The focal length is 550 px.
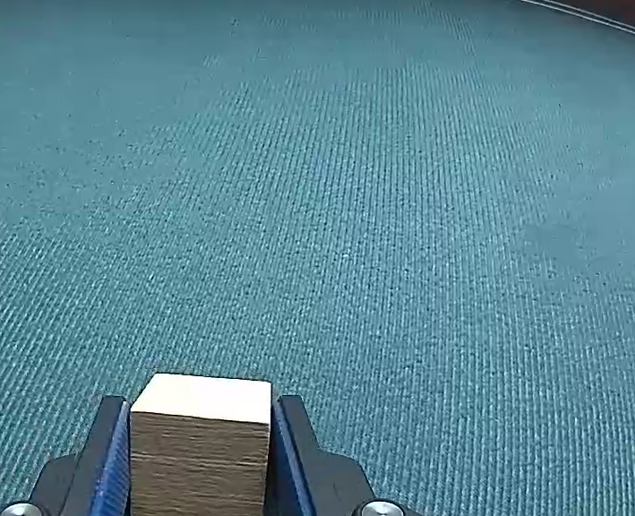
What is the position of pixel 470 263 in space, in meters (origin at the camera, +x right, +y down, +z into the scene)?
(0.049, 0.002, 0.171)

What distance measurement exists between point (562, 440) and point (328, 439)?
65 millimetres

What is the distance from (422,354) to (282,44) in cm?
17.3

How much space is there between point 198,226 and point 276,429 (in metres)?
0.080

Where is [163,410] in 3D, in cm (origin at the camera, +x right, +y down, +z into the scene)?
(-3.0, 3.1, 10.4)

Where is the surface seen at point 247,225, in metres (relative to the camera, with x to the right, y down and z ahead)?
(-0.022, -0.010, 0.171)

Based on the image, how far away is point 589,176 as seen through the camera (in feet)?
0.690

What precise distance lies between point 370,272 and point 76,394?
0.296 ft

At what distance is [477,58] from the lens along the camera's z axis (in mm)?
265

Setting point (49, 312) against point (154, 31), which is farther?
point (154, 31)

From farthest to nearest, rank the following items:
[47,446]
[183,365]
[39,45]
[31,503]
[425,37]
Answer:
[425,37], [39,45], [183,365], [47,446], [31,503]

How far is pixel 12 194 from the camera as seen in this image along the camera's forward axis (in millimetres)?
171

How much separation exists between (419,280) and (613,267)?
7.8cm

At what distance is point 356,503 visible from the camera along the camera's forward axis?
3.32 inches

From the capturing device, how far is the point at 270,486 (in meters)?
0.115

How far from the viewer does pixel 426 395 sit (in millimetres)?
139

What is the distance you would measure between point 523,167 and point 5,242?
0.192m

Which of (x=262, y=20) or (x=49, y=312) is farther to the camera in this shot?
(x=262, y=20)

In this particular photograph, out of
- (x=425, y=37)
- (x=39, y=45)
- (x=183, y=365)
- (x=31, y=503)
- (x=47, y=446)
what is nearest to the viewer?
(x=31, y=503)

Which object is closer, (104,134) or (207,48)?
(104,134)

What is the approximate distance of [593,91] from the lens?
0.263 meters

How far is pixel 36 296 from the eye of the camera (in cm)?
14.4

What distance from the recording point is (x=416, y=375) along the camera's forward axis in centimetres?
14.3
